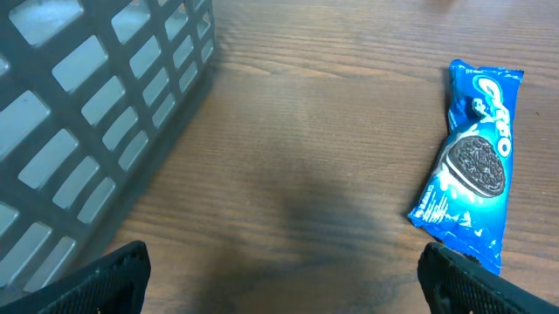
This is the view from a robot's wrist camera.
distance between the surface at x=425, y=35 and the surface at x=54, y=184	37.7cm
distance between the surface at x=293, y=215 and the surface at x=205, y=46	15.3cm
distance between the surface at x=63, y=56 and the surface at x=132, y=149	7.6cm
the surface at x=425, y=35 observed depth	33.3cm
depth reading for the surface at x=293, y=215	21.0cm
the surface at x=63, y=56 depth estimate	10.9cm
